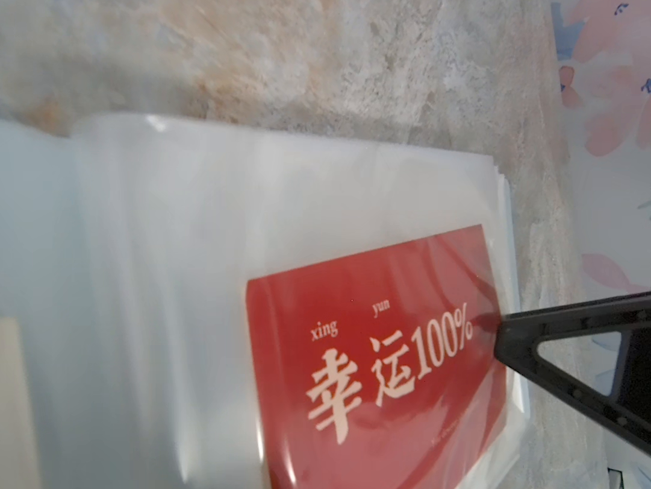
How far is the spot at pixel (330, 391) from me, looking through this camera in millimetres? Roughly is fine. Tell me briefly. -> Maybe 108mm.
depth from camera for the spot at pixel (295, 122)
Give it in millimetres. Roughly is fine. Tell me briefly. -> It's about 135mm away.
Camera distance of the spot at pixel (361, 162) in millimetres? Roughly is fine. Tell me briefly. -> Roughly 135mm.
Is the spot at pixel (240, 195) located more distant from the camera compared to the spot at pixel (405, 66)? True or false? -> False.
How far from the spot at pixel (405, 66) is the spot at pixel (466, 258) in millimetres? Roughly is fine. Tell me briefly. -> Best guess: 84mm.
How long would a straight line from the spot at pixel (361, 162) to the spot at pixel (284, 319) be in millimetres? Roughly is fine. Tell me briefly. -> About 59mm, straight-line.
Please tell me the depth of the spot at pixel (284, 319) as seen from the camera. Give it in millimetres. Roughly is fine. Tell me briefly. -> 100mm from the camera.
